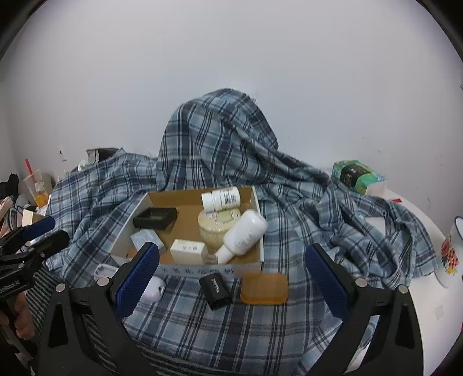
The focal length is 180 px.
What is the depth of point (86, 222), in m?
0.307
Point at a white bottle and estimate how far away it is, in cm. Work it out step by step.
Location: (242, 231)
Edge pixels: (228, 230), (249, 248)
Size in the image = sqrt((249 - 228)^2 + (248 - 230)^2) = 28 px
Physical size ≈ 3.7 cm
Depth = focal length * physical size / size in the image = 180 * 3.7 / 28 = 23.8 cm
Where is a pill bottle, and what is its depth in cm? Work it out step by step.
Location: (221, 199)
Edge pixels: (202, 204), (240, 195)
Size in the image = sqrt((240 - 202)^2 + (204 - 195)^2) = 39 px
Physical size ≈ 5.8 cm
Depth = focal length * physical size / size in the image = 180 * 5.8 / 39 = 26.8 cm
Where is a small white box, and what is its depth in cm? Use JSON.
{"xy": [188, 251], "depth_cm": 22.2}
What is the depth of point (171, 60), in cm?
38.3
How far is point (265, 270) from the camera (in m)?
0.238
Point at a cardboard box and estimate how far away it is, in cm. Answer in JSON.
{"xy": [254, 198], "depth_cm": 32.3}
